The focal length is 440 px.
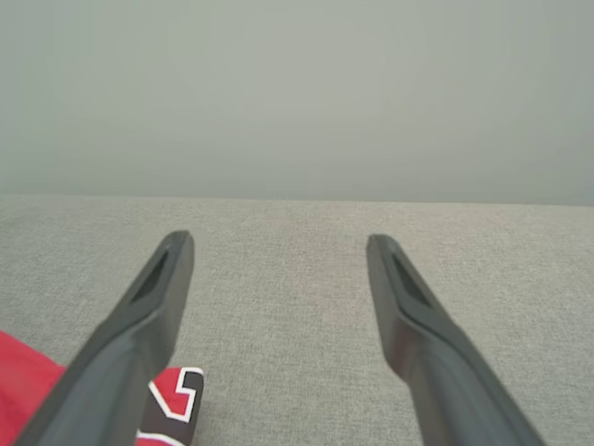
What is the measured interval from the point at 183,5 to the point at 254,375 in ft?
1.680

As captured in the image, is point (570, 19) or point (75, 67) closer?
point (570, 19)

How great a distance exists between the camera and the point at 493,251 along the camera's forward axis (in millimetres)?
380

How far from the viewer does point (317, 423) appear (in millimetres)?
236

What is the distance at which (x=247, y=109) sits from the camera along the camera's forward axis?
0.638 meters

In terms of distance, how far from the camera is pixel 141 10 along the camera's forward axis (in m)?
0.582

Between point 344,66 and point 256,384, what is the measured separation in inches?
17.96

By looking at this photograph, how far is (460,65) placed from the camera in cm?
56.8

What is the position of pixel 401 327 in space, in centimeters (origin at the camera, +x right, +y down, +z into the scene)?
(1.9, 2.0, 8.6)

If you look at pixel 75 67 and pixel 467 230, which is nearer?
pixel 467 230

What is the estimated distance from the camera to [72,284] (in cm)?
33.3

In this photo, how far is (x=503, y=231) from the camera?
0.414m

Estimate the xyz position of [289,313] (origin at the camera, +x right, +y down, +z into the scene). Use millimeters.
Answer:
(-6, 63, 307)

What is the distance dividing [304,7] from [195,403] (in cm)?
50.2

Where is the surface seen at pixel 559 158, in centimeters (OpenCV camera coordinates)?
(35.5, -8.8, 61.4)

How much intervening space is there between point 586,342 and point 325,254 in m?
0.185

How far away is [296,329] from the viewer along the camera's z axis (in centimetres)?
29.3

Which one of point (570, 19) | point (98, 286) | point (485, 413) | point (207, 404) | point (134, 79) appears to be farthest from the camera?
point (134, 79)

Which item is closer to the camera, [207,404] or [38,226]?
[207,404]

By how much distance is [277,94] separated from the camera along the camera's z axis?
61.9 centimetres

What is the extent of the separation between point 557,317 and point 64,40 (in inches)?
27.48

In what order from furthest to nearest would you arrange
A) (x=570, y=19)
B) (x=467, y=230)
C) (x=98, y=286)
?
(x=570, y=19) > (x=467, y=230) > (x=98, y=286)

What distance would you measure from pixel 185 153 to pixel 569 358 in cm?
57.3
